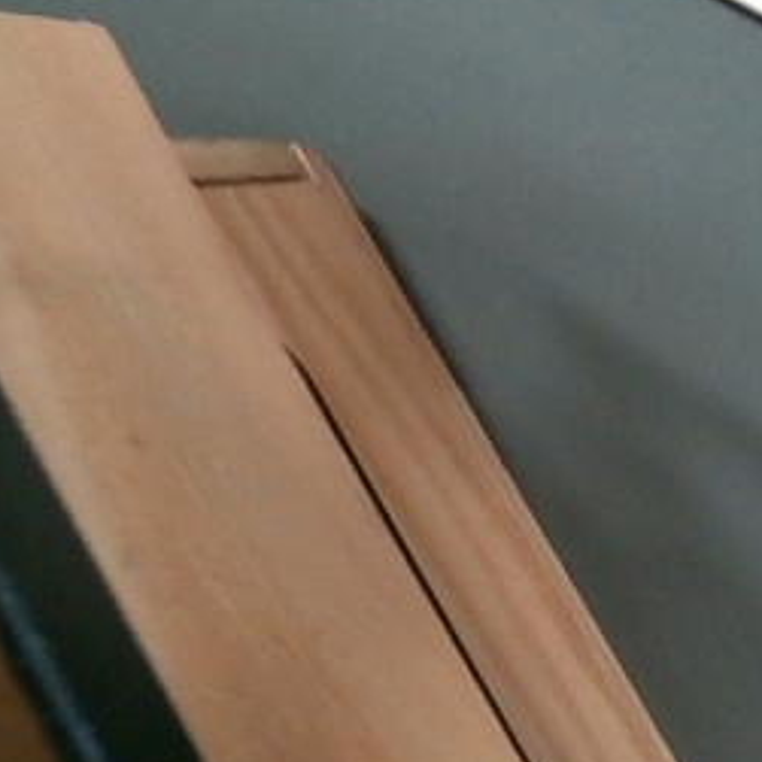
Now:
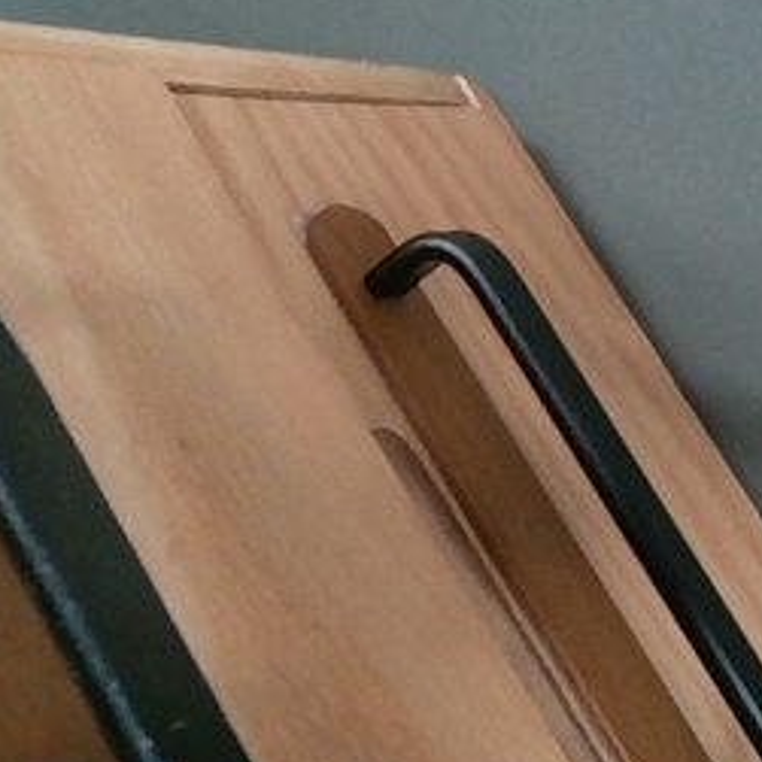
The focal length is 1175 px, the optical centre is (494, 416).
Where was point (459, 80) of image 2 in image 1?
[295, 149]
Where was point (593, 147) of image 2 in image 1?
[420, 221]
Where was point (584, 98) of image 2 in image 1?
[412, 174]
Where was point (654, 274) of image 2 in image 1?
[474, 347]
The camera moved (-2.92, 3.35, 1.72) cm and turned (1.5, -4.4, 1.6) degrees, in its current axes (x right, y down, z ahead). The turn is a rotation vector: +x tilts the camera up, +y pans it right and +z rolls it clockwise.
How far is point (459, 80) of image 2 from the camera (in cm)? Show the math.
In image 1: (295, 149)
Lens distortion: small
With the camera's turn undone = (295, 149) rotated by (-1.5, 4.4, -1.6) degrees = (381, 188)
Shift in y = 188 - 80 = 108 px
Pixels from centre = 188 - 416 = -228 px
Depth = (focal length * move down - pixels from centre * move ahead) / shift = (1175 * 3.35 - (-228) * 1.72) / 108 = (3936.25 - (-392.16)) / 108 = 4328.41 / 108 = 40.1 cm
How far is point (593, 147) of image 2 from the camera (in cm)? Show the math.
In image 1: (420, 221)
Lens distortion: small
With the camera's turn undone = (420, 221) rotated by (-1.5, 4.4, -1.6) degrees = (505, 254)
Shift in y = 254 - 147 = 107 px
Pixels from centre = 254 - 416 = -162 px
Depth = (focal length * move down - pixels from centre * move ahead) / shift = (1175 * 3.35 - (-162) * 1.72) / 107 = (3936.25 - (-278.64)) / 107 = 4214.89 / 107 = 39.4 cm
